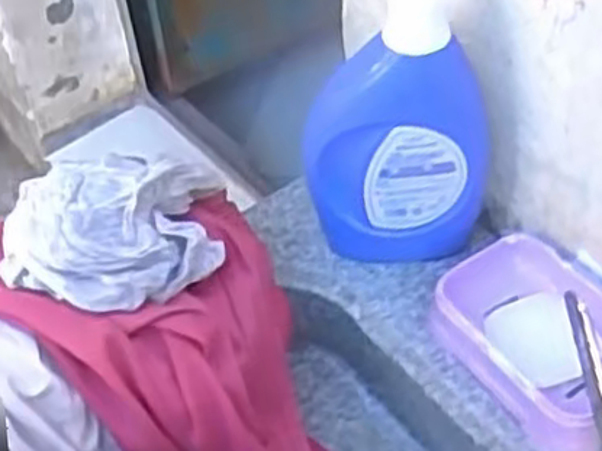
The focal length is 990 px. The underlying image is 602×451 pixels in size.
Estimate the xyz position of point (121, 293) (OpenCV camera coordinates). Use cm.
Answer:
(-9.9, 3.8, 54.9)

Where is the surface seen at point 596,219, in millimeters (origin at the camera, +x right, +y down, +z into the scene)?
(168, -4, 570)

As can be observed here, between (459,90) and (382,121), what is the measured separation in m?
0.046

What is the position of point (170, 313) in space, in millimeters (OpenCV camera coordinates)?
(-73, 49, 559)

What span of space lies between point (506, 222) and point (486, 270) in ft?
0.180

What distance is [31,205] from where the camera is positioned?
54.6 cm

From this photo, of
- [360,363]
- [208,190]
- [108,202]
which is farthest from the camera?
[360,363]

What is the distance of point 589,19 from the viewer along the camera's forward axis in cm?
48.8

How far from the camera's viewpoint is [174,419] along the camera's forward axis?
0.564 m

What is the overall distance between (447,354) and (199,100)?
1.329 meters

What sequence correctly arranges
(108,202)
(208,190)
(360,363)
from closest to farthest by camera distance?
(108,202)
(208,190)
(360,363)

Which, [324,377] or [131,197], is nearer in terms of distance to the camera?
[131,197]

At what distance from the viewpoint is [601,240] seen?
0.577 m

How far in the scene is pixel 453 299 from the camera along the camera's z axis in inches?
23.85

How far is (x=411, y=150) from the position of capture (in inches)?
22.50

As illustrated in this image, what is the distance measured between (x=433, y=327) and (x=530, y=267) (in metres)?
0.069

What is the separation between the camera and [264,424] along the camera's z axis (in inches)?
23.20

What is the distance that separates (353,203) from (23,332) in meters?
0.209

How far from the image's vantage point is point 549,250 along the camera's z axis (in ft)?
1.970

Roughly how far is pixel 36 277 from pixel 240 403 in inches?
5.33

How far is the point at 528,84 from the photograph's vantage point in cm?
55.4

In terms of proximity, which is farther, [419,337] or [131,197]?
[419,337]

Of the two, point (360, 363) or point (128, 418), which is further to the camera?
point (360, 363)
